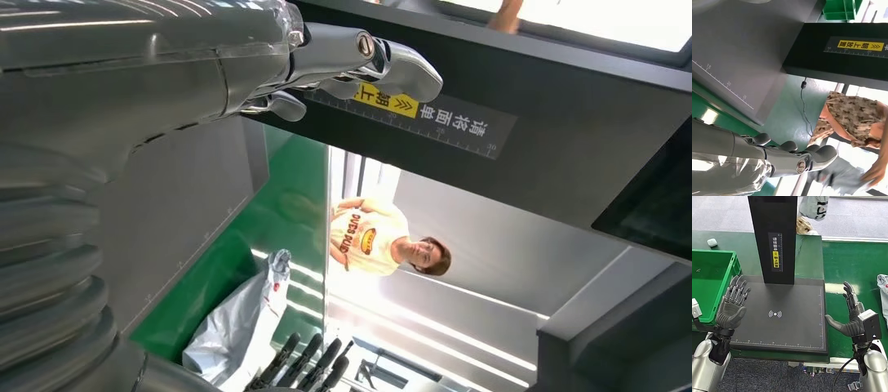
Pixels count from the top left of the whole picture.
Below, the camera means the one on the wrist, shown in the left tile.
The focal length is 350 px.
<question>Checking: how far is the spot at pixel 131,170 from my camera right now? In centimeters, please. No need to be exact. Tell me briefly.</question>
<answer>The estimated depth of the spot at pixel 131,170 from the camera is 30 cm.</answer>
